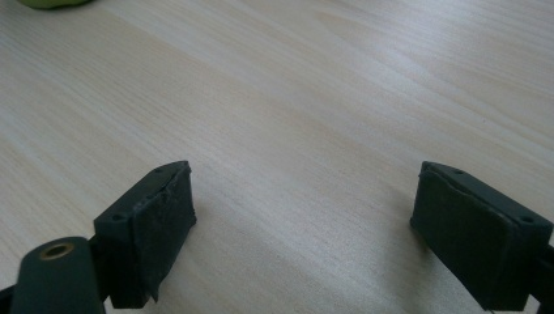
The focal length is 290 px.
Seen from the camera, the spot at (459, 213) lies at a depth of 7 cm.
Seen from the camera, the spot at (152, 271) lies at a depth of 7 cm.
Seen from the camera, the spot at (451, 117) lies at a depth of 13 cm.
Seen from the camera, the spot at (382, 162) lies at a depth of 12 cm.
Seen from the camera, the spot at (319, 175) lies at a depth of 11 cm.
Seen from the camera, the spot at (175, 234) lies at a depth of 8 cm.
